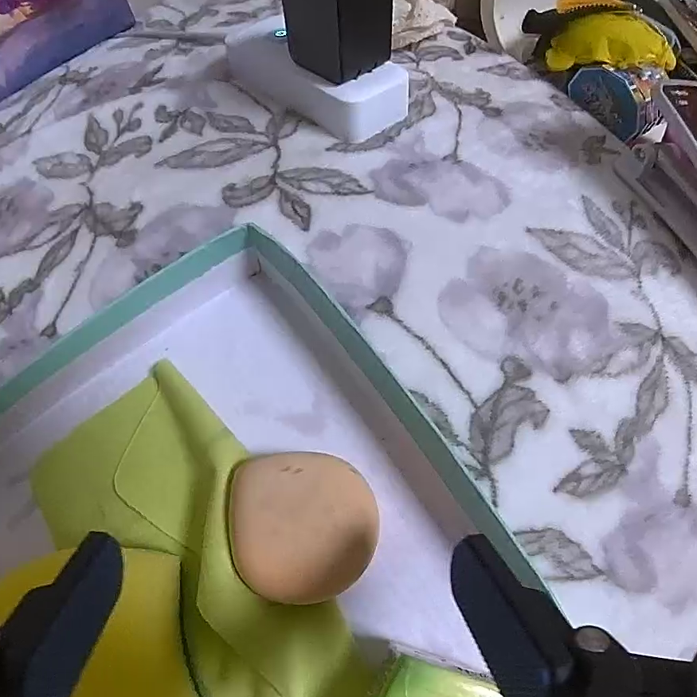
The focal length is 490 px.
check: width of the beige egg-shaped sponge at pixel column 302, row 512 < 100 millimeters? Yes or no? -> yes
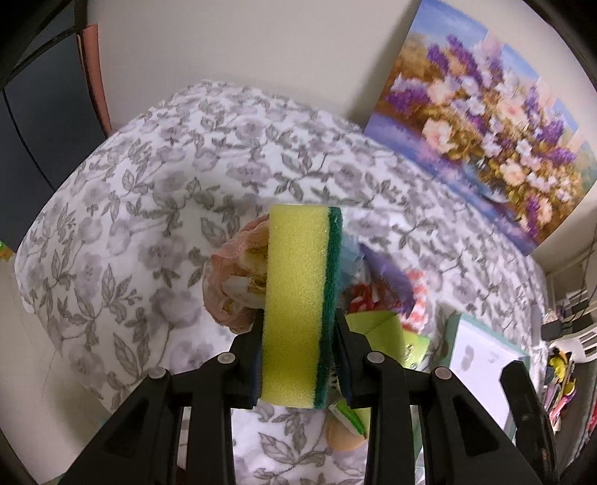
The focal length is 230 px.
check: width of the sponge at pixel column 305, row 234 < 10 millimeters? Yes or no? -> no
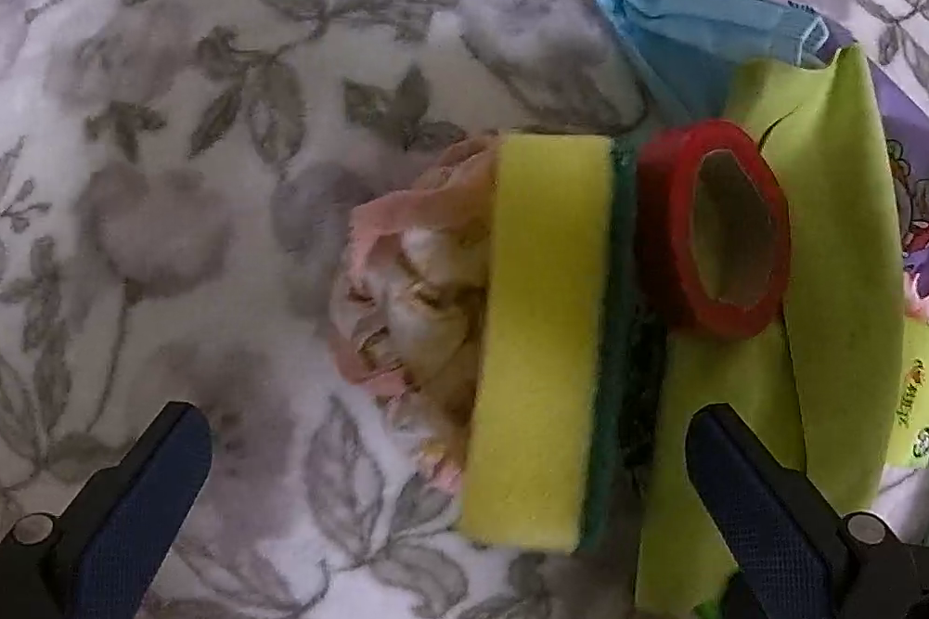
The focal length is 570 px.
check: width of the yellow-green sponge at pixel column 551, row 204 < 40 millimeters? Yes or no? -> yes
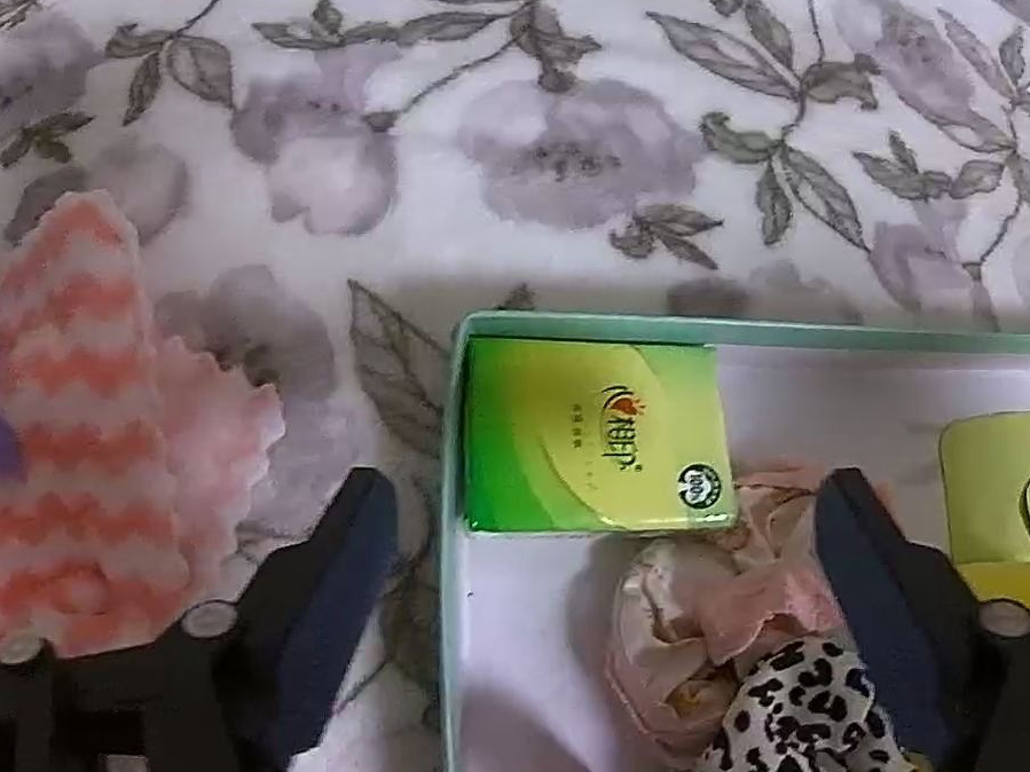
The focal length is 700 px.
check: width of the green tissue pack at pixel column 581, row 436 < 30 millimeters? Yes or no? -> no
